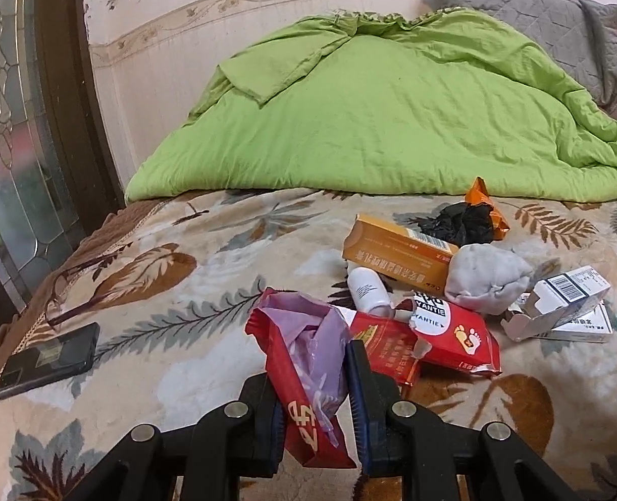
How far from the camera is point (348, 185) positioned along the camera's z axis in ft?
1.65

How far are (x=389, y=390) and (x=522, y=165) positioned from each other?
1.820 feet

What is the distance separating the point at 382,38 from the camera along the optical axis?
680 millimetres

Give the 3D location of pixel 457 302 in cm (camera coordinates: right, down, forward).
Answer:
(11.0, 3.7, 20.9)

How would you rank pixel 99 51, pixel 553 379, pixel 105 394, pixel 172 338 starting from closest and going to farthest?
pixel 553 379, pixel 105 394, pixel 172 338, pixel 99 51

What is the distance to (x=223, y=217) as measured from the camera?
0.47m

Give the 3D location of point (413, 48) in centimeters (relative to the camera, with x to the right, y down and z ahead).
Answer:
(26.3, -52.9, 64.7)

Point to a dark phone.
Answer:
(50,360)

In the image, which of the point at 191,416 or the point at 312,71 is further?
the point at 312,71

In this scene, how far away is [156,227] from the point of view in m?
0.49

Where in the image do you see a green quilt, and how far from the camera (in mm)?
[398,120], 518 mm

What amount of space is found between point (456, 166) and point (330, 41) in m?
0.39

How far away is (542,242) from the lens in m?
0.32

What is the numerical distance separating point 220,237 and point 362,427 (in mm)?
381

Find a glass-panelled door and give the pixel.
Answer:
(4,125)

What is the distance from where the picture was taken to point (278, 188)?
1.747 ft

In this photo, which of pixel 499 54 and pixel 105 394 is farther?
pixel 499 54

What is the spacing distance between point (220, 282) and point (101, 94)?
3.241 feet

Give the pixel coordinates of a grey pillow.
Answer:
[534,19]

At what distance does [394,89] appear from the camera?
21.14 inches

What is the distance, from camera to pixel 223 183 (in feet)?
1.80

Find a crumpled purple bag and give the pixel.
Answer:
(310,363)

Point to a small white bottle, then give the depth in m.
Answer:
(368,289), 0.254 m
